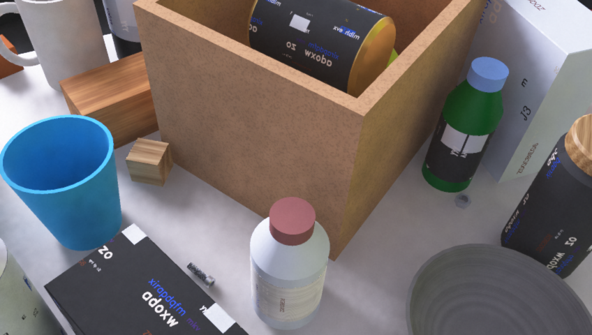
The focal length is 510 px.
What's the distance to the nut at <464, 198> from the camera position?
The nut at <464, 198> sits about 0.487 meters away.
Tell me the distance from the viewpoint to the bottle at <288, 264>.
The camera is 0.333 meters from the bottle at <288, 264>.
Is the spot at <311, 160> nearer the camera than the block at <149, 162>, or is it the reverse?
That would be the spot at <311, 160>.
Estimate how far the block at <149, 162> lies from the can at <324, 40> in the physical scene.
That's roughly 0.192 meters.
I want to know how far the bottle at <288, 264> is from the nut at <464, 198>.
About 0.229 meters, straight-line.
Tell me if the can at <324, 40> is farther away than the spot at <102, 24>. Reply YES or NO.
NO.
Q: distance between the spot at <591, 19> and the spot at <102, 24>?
1.632 meters or so.
